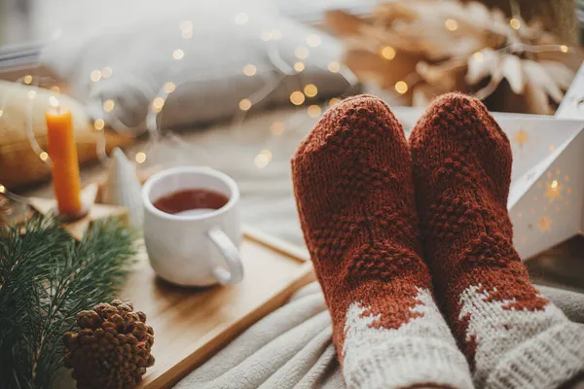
**Question:** Measure the width of the orange candle from the image.
**Answer:** 2.4 cm, roughly.

**Question:** Set the gripper width for the white ceramic cup: how wide is it?
**Answer:** About 8.4 cm, judging by the image.

**Question:** Could you tell me how long the orange candle is in the real world?
**Answer:** Approximately 10.9 cm.

